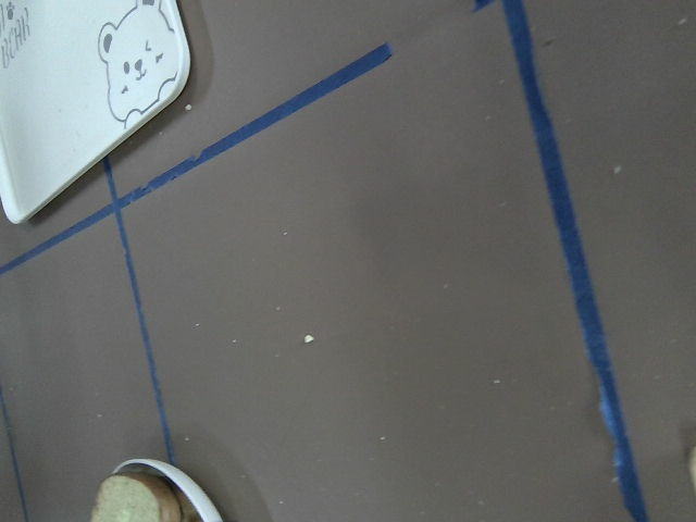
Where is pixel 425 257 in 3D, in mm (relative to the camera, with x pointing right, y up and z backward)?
(46, 1, -305)

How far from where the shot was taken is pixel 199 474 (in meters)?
0.459

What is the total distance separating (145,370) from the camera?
19.45 inches

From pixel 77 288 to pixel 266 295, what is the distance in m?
0.290

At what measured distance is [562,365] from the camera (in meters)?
0.266

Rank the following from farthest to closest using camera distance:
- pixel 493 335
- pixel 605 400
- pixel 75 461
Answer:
pixel 75 461
pixel 493 335
pixel 605 400

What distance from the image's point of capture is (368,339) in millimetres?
337

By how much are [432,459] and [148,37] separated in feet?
1.319

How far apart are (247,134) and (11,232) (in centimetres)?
44.3

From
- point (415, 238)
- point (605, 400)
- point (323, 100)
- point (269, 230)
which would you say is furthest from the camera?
point (269, 230)

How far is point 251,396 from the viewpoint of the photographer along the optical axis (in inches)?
16.12

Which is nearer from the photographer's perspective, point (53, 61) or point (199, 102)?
point (199, 102)

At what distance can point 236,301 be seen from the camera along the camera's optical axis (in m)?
0.408

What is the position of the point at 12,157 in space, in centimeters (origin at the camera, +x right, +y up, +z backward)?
(-40.5, 12.3, -60.2)

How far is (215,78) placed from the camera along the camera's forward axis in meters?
0.392

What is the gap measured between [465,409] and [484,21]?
0.220 metres

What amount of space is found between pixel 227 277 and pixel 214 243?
0.031 meters

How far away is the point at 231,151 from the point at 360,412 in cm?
21.9

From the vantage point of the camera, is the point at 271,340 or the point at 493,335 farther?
the point at 271,340

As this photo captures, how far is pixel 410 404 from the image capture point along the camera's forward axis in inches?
12.73

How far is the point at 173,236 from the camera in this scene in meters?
0.445

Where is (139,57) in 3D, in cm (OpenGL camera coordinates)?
(-18.3, 17.6, -43.8)

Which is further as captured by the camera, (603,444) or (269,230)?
(269,230)
